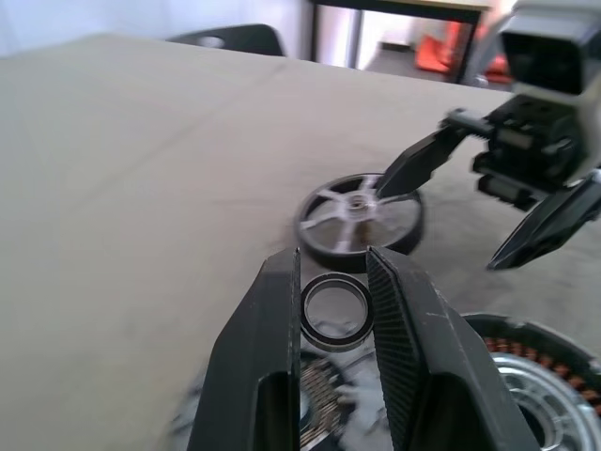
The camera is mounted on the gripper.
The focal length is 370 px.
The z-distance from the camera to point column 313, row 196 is 27.3 cm.
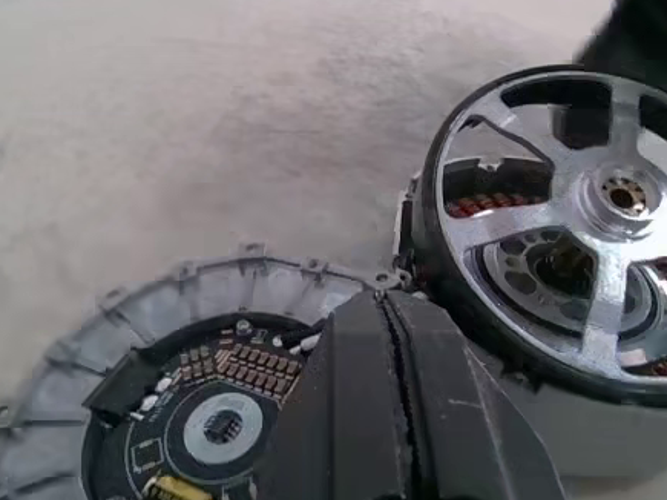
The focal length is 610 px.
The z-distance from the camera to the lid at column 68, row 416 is 12.4 cm.
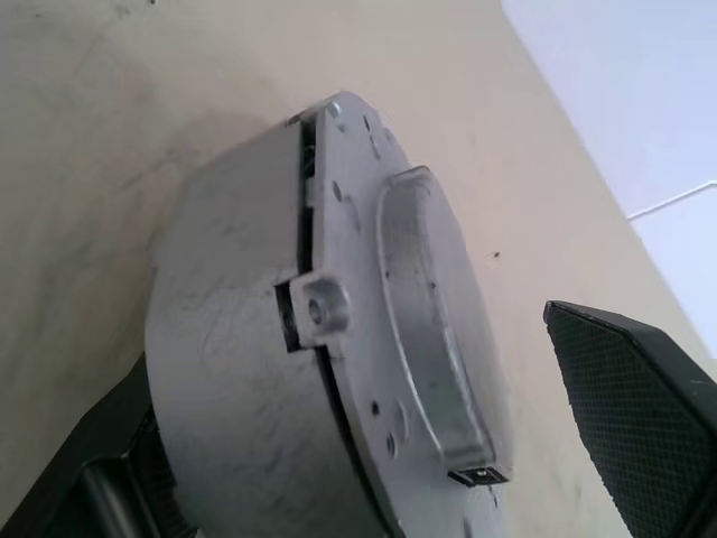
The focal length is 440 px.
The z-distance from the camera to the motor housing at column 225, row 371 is 5.6 cm.
